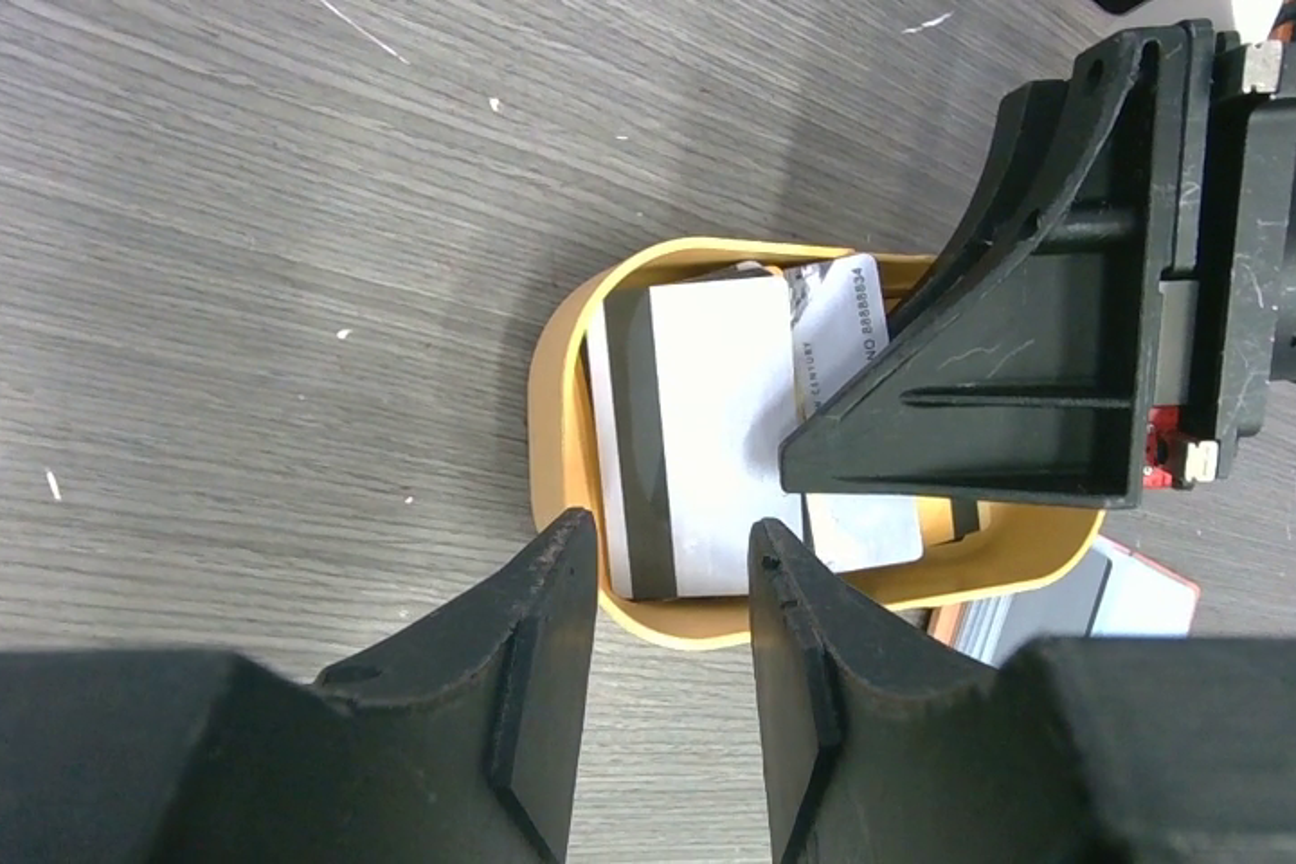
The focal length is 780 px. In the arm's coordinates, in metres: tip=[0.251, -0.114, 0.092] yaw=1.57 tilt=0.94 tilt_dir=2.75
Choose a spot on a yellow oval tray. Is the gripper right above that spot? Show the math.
Yellow oval tray: pixel (1028, 544)
Spot straight below the gripper: (542, 494)
Gap right in the image ≈ 0.161 m
Gap up in the image ≈ -0.022 m
Image right, in the arm's axes = (cos(yaw), sin(yaw)) = (cos(1.57), sin(1.57)) = (0.001, 1.000)
Image up, in the arm's axes = (-sin(yaw), cos(yaw)) = (-1.000, 0.001)
Move = gap right × image right + gap up × image up = 0.161 × (0.001, 1.000) + (-0.022) × (-1.000, 0.001) = (0.022, 0.161) m
New position = tip + move = (0.251, -0.114) + (0.022, 0.161) = (0.273, 0.047) m
Distance to move = √(0.022² + 0.161²) = 0.162 m
Lined up (within 0.02 m)? 0.162 ≥ 0.02, so no
